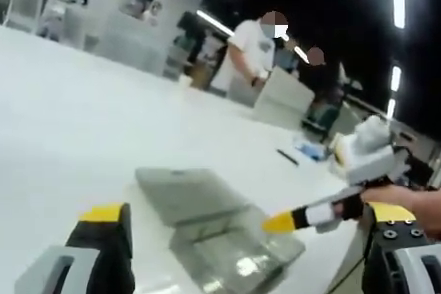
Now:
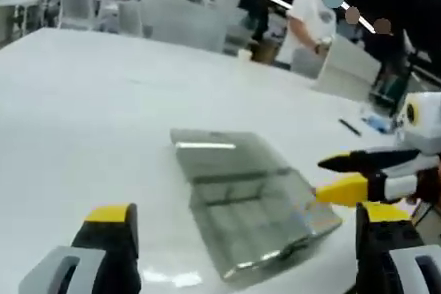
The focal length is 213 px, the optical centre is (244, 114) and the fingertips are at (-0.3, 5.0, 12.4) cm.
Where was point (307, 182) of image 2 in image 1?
[267, 216]
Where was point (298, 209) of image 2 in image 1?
[262, 240]
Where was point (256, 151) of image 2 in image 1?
[218, 191]
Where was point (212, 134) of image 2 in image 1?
[174, 173]
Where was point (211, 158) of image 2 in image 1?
[180, 199]
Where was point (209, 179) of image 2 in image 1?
[186, 221]
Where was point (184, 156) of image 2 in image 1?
[154, 197]
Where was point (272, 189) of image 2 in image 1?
[237, 224]
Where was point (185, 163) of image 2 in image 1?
[158, 204]
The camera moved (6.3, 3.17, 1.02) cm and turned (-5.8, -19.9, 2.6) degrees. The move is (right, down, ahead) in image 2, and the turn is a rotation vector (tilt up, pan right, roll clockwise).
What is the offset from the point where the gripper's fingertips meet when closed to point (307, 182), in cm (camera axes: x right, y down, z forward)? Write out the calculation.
In image 1: (267, 216)
Lens distortion: large, but it mostly cancels out here
With the camera's turn undone = (267, 216) rotated by (5.8, 19.9, -2.6) degrees = (350, 197)
Parallax in x = 350 − 307 = 43 px
Pixels from centre = 350 − 244 = 106 px
Depth = (focal length × move right − pixels from centre × move ahead) ÷ parallax = (213 × 6.3 − 106 × 1.02) ÷ 43 = (1341.9 − 108.12) ÷ 43 = 1233.78 ÷ 43 = 28.7 cm
Right of the camera ≈ 9.0 cm
Down from the camera ≈ 9.8 cm
From the fingertips = (right, down, depth) − fingertips = (9.0, 9.8, 28.7) − (-0.3, 5.0, 12.4) = (9.3, 4.8, 16.3) cm
If I closed now, would that point be between the fingertips? no
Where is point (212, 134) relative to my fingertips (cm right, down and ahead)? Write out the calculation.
In image 1: (174, 173)
Lens distortion: too large to triangulate
Depth ≈ 35.8 cm
Right of the camera = (x − centre x) × depth ÷ focal length = (212 − 244) × 35.8 ÷ 213 = -5.4 cm
Down from the camera = (y − centre y) × depth ÷ focal length = (134 − 114) × 35.8 ÷ 213 = 3.4 cm
From the fingertips = (right, down, depth) − fingertips = (-5.4, 3.4, 35.8) − (-0.3, 5.0, 12.4) = (-5.1, -1.6, 23.4) cm
If I closed now, would that point be between the fingertips? no
